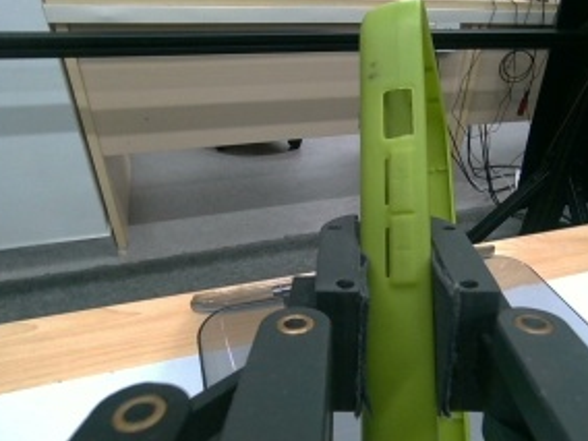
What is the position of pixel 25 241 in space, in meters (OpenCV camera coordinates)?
(-0.789, 0.062, 1.419)

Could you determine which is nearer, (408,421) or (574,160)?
(408,421)

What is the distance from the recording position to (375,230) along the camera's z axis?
0.307 feet

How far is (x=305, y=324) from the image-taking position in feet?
0.237

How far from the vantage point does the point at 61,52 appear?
0.877m

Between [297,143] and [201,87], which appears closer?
[201,87]

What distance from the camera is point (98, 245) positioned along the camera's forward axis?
1.492 meters

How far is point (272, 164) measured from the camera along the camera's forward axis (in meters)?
2.046

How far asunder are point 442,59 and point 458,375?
1505 millimetres

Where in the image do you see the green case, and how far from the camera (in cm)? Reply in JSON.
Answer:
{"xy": [406, 174], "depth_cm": 9.5}

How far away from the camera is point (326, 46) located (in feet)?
3.242

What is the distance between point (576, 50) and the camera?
3.912 feet

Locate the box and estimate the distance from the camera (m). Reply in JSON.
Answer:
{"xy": [222, 342], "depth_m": 0.277}

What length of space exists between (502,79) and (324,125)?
25.90 inches

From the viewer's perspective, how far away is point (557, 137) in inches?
51.84

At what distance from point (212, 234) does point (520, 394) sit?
1.582 metres

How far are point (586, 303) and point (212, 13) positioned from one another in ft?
3.579

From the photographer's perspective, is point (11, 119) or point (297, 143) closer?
point (11, 119)

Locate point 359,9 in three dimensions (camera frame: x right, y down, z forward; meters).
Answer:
(0.185, -0.593, 1.254)
